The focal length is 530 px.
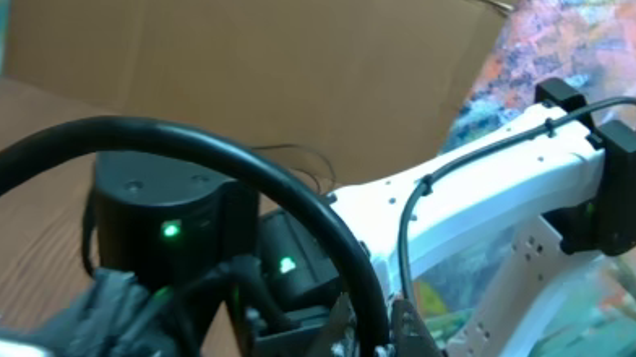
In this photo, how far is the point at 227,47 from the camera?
95.1 centimetres

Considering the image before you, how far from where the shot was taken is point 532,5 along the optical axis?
0.893m

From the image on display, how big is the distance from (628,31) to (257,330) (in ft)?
3.085

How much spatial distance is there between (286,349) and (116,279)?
0.096 meters

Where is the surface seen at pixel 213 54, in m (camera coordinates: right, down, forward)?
(-0.185, -0.223, 0.958)

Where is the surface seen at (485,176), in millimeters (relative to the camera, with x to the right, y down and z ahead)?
(105, -1, 321)

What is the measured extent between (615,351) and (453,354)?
1077 mm

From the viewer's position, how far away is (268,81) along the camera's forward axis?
980 mm

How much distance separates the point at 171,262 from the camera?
0.812 feet

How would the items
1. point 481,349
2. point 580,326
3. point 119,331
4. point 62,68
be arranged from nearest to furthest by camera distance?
point 119,331 < point 481,349 < point 62,68 < point 580,326

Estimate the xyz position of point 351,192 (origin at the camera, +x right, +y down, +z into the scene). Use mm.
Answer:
(22, 8, 334)

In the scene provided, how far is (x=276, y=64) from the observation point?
0.961m

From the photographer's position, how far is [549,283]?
414 mm

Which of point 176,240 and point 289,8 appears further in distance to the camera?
point 289,8

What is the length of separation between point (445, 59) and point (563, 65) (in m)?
0.236

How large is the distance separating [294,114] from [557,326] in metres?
0.860

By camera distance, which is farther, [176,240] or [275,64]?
[275,64]

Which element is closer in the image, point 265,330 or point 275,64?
point 265,330

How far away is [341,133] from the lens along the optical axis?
102.6 cm

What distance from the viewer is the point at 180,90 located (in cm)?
99.6

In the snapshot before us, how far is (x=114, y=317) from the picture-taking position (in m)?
0.222

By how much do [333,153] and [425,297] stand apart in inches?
17.43

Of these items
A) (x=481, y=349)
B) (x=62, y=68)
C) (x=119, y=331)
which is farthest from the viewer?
(x=62, y=68)
